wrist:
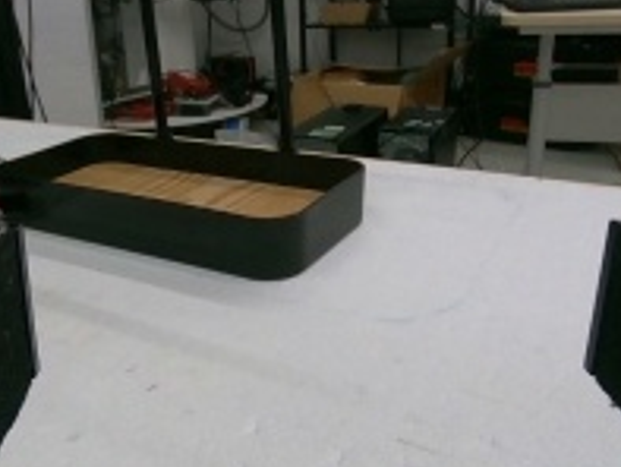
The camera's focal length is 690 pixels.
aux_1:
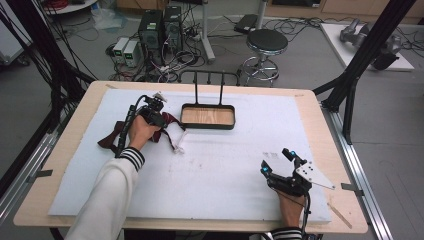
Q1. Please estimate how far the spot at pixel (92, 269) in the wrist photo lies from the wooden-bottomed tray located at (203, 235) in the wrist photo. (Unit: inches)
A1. 2.3 inches

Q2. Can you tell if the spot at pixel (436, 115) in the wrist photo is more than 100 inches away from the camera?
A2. no

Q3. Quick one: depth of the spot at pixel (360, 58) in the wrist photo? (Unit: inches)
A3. 126.2 inches

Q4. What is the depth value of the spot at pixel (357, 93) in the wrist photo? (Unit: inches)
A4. 102.8 inches

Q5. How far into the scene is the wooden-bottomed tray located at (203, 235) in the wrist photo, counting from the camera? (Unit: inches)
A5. 12.2 inches

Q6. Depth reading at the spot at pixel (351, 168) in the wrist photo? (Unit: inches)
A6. 14.5 inches

